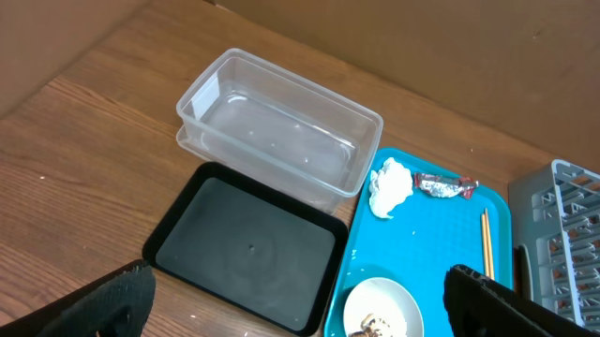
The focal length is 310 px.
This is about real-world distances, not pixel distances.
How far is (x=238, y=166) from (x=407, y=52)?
0.46 meters

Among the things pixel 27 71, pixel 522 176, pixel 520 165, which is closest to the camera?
pixel 27 71

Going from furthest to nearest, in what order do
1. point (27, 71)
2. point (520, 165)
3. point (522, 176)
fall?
point (520, 165) → point (522, 176) → point (27, 71)

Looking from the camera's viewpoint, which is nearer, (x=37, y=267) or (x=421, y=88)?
(x=37, y=267)

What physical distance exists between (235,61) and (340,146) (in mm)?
260

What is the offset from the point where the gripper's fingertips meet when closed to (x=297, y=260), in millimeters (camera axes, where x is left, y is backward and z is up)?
(4, -398, -114)

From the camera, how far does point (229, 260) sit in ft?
1.54

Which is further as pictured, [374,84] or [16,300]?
[374,84]

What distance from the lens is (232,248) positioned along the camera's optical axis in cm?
48.1

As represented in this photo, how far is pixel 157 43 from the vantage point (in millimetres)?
663

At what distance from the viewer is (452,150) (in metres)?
0.69

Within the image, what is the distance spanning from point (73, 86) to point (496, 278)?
2.822 feet

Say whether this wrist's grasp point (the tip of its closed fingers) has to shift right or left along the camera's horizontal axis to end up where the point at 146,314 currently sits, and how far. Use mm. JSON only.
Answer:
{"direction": "left", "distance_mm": 46}

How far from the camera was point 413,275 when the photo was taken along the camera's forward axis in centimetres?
52.1

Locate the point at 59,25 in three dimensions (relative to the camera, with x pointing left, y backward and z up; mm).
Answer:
(433, -541, 259)

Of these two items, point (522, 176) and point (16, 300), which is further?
point (522, 176)

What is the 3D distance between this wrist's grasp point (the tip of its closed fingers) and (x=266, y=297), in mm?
398

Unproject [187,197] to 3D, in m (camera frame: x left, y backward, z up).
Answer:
(0.185, -0.498, -0.045)

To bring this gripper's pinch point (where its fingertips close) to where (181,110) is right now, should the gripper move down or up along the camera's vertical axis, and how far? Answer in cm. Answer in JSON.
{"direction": "up", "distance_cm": 12.5}

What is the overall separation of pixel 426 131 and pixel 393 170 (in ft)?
0.63

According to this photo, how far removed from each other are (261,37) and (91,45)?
0.36m

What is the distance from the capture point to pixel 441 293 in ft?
1.69

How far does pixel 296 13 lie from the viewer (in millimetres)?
708

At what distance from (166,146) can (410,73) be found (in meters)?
0.56

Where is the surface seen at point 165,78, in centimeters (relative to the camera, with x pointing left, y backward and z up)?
(27.7, -62.0, 18.7)

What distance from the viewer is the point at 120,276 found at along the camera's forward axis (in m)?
0.08

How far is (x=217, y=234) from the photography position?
488 mm
